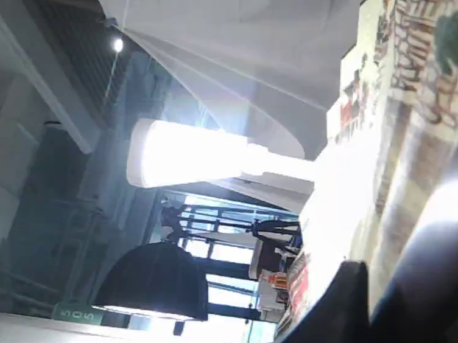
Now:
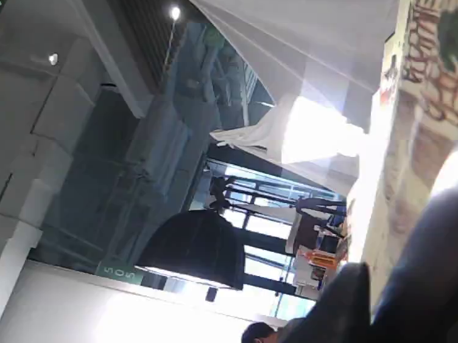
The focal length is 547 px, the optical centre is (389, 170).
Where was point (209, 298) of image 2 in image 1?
[176, 332]
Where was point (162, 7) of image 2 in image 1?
[102, 41]
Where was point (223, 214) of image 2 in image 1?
[182, 244]
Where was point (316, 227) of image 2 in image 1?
[276, 250]
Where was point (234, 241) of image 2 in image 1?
[194, 271]
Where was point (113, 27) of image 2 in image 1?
[54, 63]
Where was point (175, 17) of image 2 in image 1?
[117, 49]
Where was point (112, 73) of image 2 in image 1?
[56, 110]
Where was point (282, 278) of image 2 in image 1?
[251, 305]
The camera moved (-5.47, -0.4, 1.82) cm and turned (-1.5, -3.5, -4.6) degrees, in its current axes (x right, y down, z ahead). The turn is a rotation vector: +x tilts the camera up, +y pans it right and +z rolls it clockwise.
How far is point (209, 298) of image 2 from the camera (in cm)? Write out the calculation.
In image 1: (176, 332)
Lens distortion: small
Corrected for the turn = (176, 332) rotated by (1.5, 3.5, 4.6) degrees = (204, 297)
Disparity in x = 204 - 209 = -5 px, too small to triangulate
Estimated depth ≈ 436.2 cm
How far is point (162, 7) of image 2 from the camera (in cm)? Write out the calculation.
In image 1: (102, 41)
Lens distortion: small
Corrected for the turn = (102, 41) rotated by (1.5, 3.5, 4.6) degrees = (153, 9)
Disparity in x = 153 - 162 = -9 px, too small to triangulate
Estimated depth ≈ 465.2 cm
